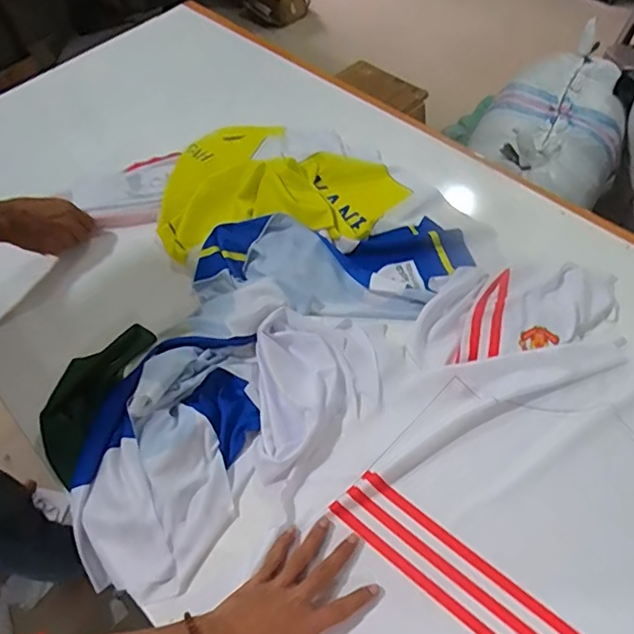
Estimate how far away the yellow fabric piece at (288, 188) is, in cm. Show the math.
Edge pixels: (157, 223), (410, 191)
Actual size ≈ 41.1 cm
Size in pixels = √((410 − 157)² + (223 − 191)²) = 255 px
Focal length ≈ 550 px
Distance from the camera = focal length × actual size ÷ size in pixels = 550 × 41.1 ÷ 255 = 88.6 cm
